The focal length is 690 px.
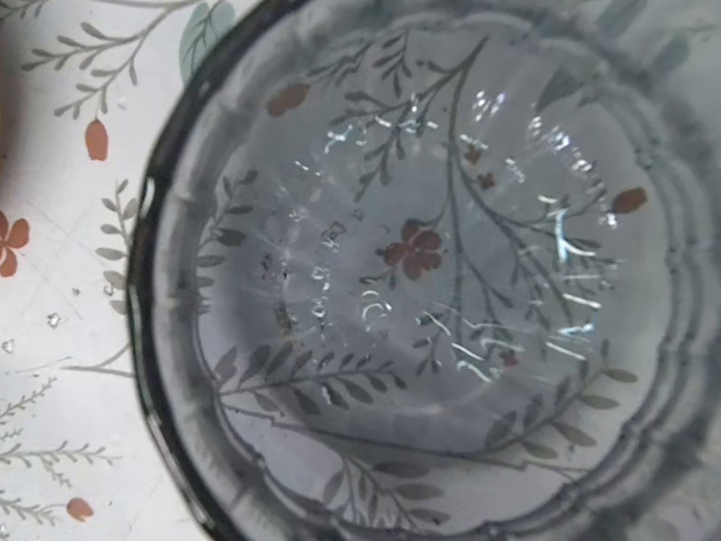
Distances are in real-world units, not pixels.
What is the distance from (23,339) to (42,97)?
0.06 metres

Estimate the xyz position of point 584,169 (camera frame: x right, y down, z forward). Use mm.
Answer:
(51, -22, 171)

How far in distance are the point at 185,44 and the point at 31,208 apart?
0.06 meters

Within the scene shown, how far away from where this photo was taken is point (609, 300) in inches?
6.73

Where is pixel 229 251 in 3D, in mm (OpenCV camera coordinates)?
(-34, -4, 171)

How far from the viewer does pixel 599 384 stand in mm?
171

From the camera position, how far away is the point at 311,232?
0.17 metres

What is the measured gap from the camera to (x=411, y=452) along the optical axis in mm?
171

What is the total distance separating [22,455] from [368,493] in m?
0.09

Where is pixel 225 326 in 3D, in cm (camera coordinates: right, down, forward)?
(-3.5, 1.3, 17.1)

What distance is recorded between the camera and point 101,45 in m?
0.17

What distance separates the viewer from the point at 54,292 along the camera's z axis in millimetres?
170

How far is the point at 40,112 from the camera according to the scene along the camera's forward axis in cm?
17.0

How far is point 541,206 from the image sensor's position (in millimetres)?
171

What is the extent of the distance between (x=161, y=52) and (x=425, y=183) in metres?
0.07

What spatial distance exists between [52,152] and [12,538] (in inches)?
3.81

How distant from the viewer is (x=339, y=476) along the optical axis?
0.562 feet

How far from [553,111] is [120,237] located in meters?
0.11
